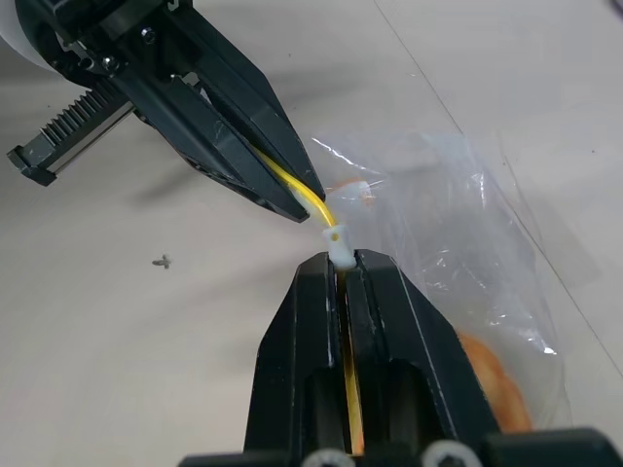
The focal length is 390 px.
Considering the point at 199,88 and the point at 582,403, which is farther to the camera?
the point at 582,403

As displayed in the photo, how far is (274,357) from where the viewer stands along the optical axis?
0.07 meters

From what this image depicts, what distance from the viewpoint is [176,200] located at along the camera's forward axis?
20.1 cm

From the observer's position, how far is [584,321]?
0.21 metres

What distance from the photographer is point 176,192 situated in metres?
0.20

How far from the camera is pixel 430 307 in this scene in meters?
0.07

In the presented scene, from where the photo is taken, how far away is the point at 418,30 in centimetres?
29.0

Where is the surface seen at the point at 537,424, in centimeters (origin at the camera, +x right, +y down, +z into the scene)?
(10.8, 9.0, 17.9)

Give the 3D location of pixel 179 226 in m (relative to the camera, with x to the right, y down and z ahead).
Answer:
(-0.065, -0.004, 0.197)

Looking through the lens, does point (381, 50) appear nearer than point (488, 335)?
No

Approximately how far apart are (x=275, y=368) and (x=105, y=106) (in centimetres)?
11.0

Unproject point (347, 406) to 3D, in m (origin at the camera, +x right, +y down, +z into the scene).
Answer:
(0.007, 0.029, 0.065)

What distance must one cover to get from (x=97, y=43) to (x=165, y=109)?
0.03m

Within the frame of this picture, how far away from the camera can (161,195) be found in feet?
0.66

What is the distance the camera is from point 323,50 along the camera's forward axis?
0.26 metres

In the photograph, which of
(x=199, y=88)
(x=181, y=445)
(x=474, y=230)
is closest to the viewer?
(x=199, y=88)

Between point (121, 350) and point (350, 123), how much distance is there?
0.576 ft

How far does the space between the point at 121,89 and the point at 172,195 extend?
0.303 ft

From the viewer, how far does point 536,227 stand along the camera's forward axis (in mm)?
229

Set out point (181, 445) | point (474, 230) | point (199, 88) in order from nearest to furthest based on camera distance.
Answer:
1. point (199, 88)
2. point (181, 445)
3. point (474, 230)

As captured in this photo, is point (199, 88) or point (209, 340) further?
point (209, 340)

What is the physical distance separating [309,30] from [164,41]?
179 millimetres

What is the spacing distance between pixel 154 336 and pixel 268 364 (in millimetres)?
127
